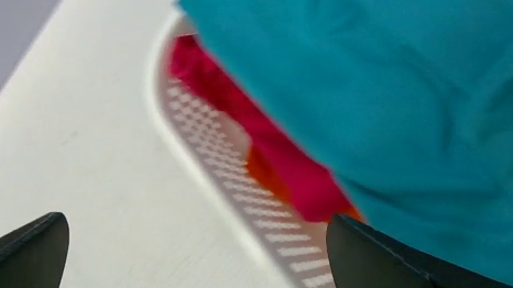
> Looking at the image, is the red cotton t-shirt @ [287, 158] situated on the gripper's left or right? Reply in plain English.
From the hand's current position, the red cotton t-shirt @ [287, 158] is to the right.
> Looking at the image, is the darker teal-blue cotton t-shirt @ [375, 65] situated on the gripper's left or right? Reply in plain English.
From the hand's current position, the darker teal-blue cotton t-shirt @ [375, 65] is to the right.
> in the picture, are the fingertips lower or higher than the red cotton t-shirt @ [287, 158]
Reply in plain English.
The fingertips are lower in the picture.
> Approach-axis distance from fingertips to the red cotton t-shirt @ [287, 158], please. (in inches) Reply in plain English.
The approach-axis offset between the TCP and the red cotton t-shirt @ [287, 158] is 4.2 in.
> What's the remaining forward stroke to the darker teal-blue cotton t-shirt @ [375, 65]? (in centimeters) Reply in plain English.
The approach-axis offset between the TCP and the darker teal-blue cotton t-shirt @ [375, 65] is 10.6 cm.
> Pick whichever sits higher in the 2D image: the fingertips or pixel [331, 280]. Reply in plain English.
In the 2D image, the fingertips appear higher than pixel [331, 280].
